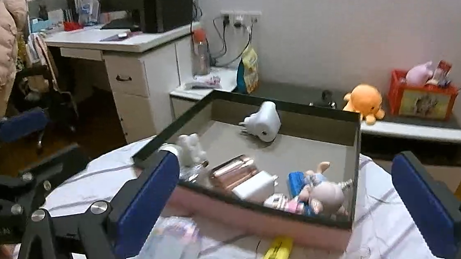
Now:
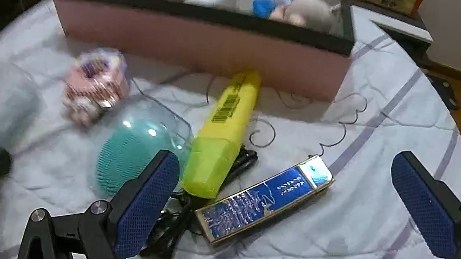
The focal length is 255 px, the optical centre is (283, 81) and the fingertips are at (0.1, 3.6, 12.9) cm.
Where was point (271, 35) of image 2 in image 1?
[297, 220]
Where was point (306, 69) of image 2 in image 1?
[323, 237]
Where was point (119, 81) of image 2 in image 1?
[194, 241]
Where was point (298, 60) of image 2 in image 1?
[316, 233]
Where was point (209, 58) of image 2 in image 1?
[256, 227]
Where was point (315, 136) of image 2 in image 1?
out of view
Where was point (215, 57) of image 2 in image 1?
[261, 227]
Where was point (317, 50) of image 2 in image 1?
[329, 228]
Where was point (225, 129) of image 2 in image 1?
out of view
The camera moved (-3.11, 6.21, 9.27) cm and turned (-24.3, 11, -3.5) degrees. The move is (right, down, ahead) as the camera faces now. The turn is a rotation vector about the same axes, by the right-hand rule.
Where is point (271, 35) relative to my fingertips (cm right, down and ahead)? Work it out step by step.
Match in image 1: (297, 220)
Lens distortion: too large to triangulate
Depth ≈ 16.4 cm
Right of the camera = (x - centre x) * depth / focal length = (271 - 283) * 16.4 / 255 = -0.8 cm
Down from the camera = (y - centre y) * depth / focal length = (35 - 81) * 16.4 / 255 = -3.0 cm
From the fingertips = (right, down, depth) - fingertips = (-0.8, -3.0, 16.4) - (0.1, 3.6, 12.9) = (-0.9, -6.6, 3.5) cm
Between the fingers? no
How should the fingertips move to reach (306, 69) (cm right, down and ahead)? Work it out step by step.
Match in image 1: (323, 237)
Lens distortion: too large to triangulate
Depth ≈ 17.8 cm
Right of the camera = (x - centre x) * depth / focal length = (306 - 283) * 17.8 / 255 = 1.6 cm
Down from the camera = (y - centre y) * depth / focal length = (69 - 81) * 17.8 / 255 = -0.8 cm
From the fingertips = (right, down, depth) - fingertips = (1.6, -0.8, 17.8) - (0.1, 3.6, 12.9) = (1.5, -4.4, 4.9) cm
Between the fingers? no
